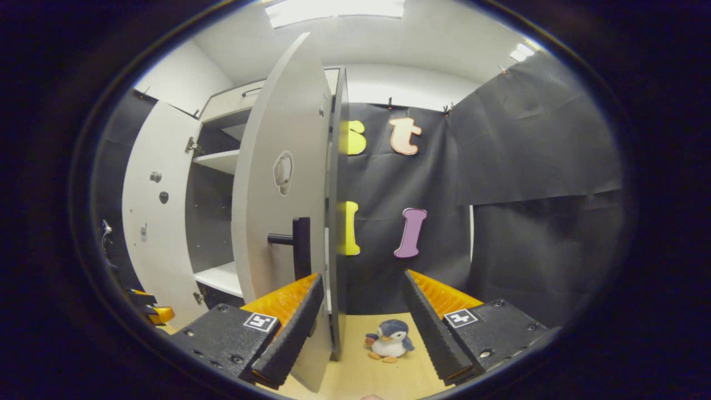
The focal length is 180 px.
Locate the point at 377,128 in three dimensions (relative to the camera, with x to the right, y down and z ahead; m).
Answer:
(0.113, -0.458, 0.869)

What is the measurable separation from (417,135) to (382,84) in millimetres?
561

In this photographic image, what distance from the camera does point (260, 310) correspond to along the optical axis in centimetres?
7.7

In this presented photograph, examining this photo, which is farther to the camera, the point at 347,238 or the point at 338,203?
the point at 347,238

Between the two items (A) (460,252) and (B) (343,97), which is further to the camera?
(A) (460,252)

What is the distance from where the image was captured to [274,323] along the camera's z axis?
0.204ft

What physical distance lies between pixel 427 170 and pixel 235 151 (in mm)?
808

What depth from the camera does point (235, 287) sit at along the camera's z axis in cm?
36.4

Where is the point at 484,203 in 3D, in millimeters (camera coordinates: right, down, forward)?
(545, 0, 612)

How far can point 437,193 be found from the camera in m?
0.798

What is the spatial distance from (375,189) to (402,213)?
18.3 centimetres

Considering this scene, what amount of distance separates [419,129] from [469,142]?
292mm

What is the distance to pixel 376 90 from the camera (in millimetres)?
946

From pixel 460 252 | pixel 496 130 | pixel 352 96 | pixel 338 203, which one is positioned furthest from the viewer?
pixel 352 96

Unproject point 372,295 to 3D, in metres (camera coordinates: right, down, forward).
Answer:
(0.080, 0.524, 0.774)

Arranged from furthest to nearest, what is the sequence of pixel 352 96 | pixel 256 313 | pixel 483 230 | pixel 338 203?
1. pixel 352 96
2. pixel 483 230
3. pixel 338 203
4. pixel 256 313

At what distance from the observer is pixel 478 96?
1.797ft

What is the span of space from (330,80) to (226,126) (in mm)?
407

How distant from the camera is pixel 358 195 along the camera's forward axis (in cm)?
82.1

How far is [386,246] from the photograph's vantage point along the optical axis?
2.600 feet

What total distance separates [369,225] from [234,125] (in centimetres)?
73.9

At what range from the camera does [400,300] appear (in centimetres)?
77.0

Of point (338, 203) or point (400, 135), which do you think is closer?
point (338, 203)
